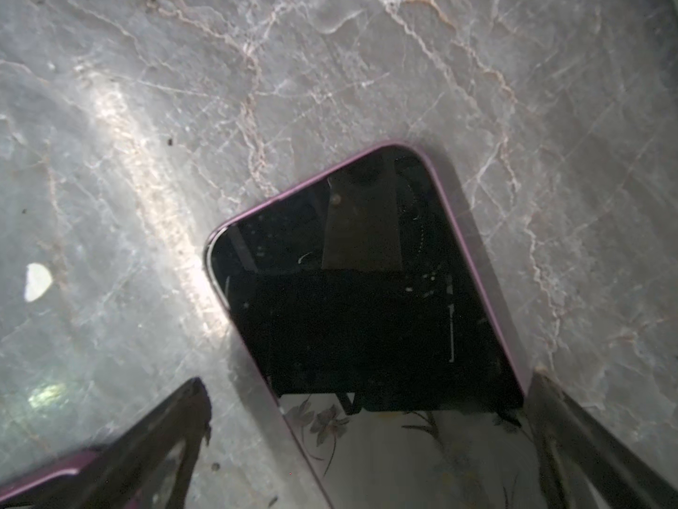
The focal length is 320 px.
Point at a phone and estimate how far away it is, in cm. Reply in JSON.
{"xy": [355, 296], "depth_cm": 10.3}
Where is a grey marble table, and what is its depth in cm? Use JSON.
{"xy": [96, 115], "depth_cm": 9.8}
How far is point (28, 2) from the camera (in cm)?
9.4
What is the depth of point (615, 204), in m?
0.100
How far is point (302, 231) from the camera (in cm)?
10.0
